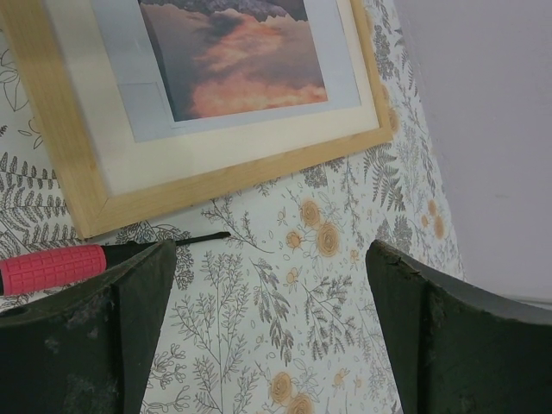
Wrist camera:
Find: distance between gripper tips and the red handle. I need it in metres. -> Estimated at 0.137 meters.
